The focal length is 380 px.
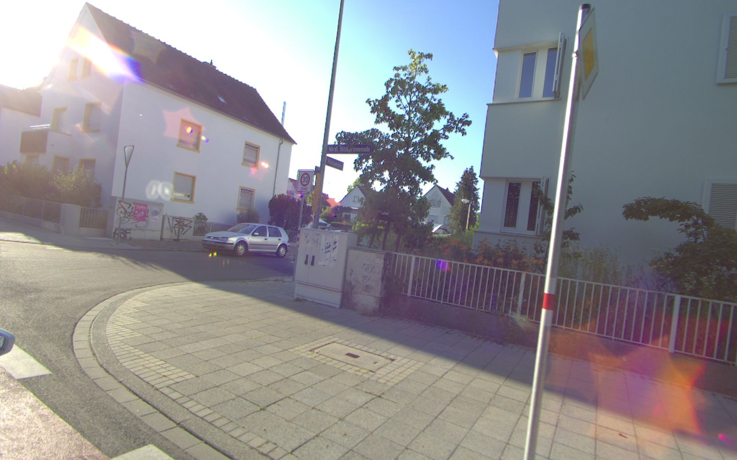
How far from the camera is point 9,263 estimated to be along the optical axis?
7880mm

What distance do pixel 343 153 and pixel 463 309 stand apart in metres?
3.98

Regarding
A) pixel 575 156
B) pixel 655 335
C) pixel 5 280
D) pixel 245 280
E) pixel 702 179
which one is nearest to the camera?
pixel 575 156

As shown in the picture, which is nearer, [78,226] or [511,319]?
[511,319]

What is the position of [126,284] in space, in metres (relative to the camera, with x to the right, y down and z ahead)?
(-5.04, 0.88, 7.85)

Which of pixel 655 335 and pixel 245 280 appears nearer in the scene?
pixel 655 335

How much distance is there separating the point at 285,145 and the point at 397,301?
927 inches

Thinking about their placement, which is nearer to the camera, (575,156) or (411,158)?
(575,156)

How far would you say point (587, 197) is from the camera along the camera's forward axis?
7.77 metres

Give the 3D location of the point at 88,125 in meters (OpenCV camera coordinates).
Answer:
(-15.41, -6.06, 20.69)

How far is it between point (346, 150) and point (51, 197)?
14673 millimetres

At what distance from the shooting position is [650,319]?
578 centimetres

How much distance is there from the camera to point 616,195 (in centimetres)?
760

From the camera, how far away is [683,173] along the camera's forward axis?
7.07 metres

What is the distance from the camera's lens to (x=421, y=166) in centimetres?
726

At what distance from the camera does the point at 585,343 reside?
5.39 m

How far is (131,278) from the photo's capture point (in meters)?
8.49

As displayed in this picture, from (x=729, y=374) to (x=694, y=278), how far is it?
3.89 feet

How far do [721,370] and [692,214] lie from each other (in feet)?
8.28

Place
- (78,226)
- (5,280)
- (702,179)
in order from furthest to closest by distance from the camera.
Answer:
(78,226), (702,179), (5,280)

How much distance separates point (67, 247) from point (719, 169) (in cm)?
1698

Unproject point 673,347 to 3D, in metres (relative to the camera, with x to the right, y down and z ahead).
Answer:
(3.96, 1.35, 4.95)

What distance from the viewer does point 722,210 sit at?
6.72 meters
